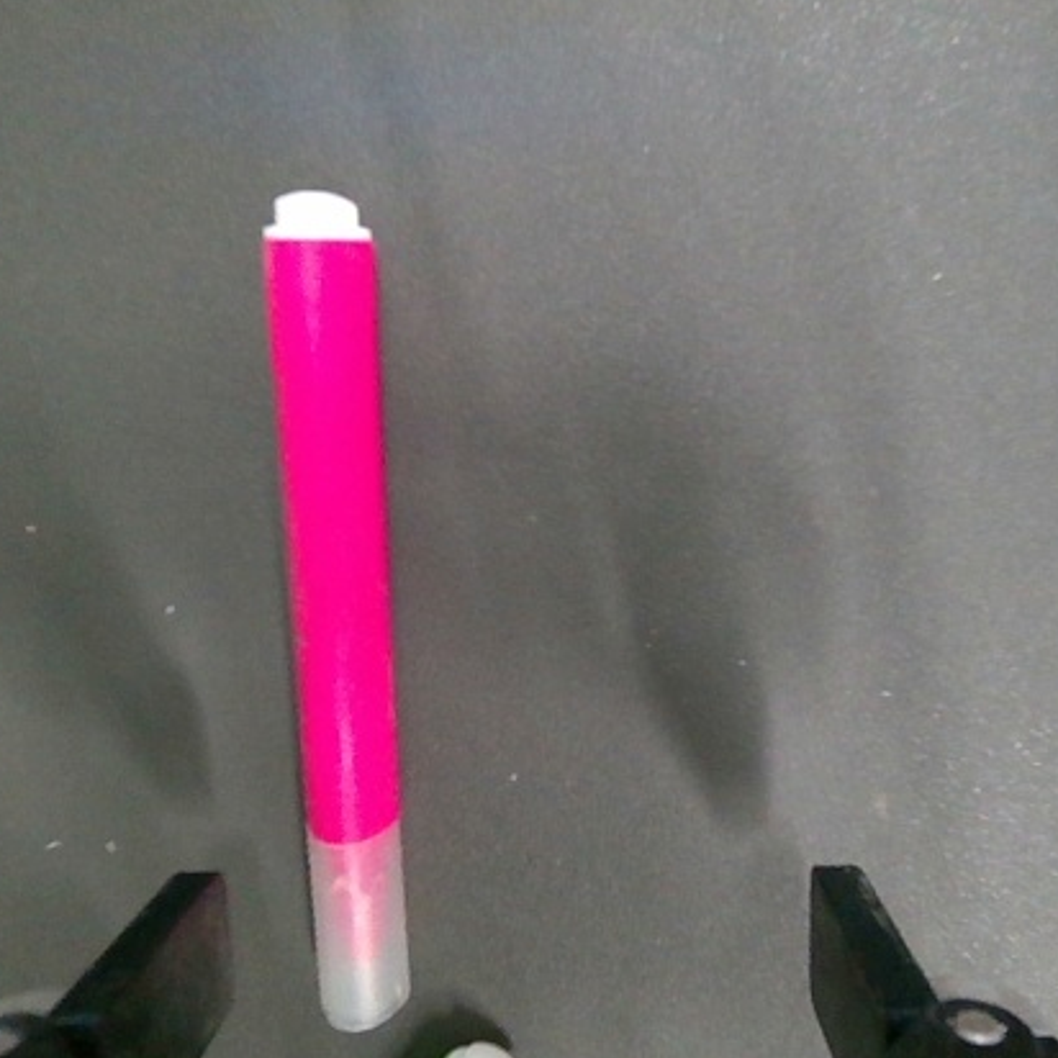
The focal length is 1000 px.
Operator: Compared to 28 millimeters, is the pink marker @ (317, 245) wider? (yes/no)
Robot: no
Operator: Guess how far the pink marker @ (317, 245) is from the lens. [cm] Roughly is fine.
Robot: approx. 13 centimeters
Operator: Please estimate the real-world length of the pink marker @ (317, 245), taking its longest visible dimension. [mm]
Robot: approx. 134 millimeters
